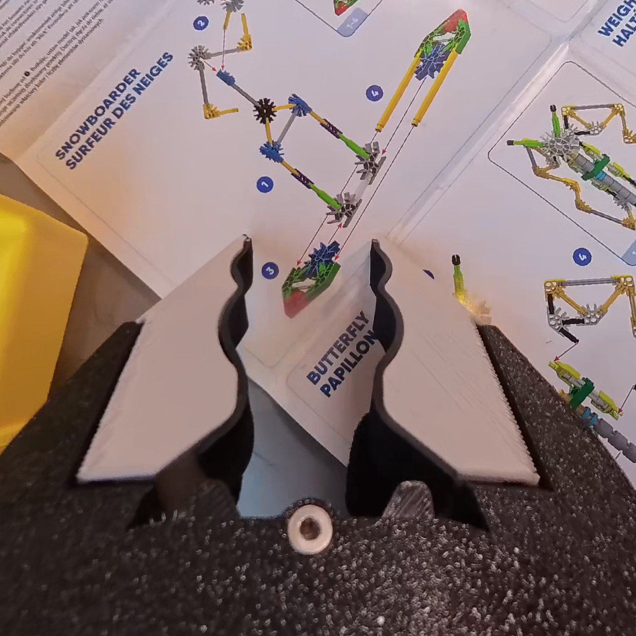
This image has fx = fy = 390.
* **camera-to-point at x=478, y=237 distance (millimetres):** 151
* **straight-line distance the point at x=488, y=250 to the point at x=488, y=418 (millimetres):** 96
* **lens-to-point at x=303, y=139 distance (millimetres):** 155
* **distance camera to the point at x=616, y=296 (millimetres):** 147
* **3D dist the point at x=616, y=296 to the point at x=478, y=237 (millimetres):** 56
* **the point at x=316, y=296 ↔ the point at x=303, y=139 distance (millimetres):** 66
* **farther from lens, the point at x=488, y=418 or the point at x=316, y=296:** point at x=316, y=296
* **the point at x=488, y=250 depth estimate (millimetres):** 150
